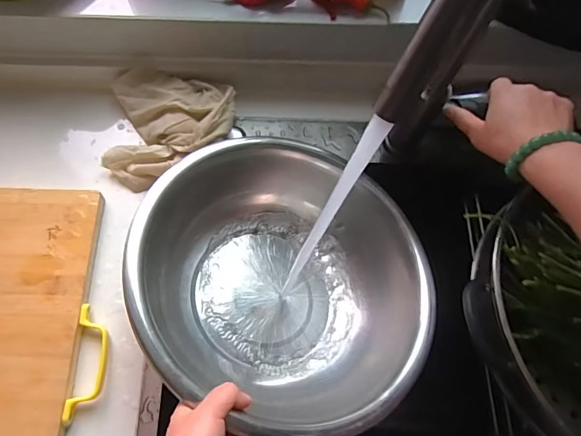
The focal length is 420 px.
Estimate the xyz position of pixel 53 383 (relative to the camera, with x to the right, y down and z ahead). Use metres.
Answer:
(-0.257, 0.179, 0.432)

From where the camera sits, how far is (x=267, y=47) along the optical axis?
678mm

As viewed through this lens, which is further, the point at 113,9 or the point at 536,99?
the point at 113,9

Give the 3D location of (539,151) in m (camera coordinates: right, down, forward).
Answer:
(0.227, -0.062, 0.402)

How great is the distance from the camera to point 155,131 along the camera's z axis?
1.800 ft

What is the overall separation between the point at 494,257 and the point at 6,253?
0.563 m

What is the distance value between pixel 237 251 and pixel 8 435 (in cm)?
32.3

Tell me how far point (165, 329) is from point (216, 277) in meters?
0.119

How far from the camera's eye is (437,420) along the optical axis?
59.4 centimetres

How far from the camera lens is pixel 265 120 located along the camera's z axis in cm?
60.3

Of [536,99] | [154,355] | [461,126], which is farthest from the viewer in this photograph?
[461,126]

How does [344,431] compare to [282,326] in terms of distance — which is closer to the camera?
[344,431]

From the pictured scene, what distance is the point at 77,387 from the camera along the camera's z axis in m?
0.450

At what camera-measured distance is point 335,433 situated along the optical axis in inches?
14.71

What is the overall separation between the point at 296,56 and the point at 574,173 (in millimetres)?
453

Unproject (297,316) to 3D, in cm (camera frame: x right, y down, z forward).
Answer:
(0.7, 12.7, 54.3)

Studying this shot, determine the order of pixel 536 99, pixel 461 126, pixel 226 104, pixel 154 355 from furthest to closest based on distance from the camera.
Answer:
1. pixel 226 104
2. pixel 461 126
3. pixel 536 99
4. pixel 154 355

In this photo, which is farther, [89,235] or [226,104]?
[226,104]

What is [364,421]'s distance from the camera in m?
0.387

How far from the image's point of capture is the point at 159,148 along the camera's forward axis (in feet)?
1.775

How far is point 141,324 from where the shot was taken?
36.9cm

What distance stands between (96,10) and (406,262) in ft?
1.667

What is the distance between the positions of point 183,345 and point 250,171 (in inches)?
8.26
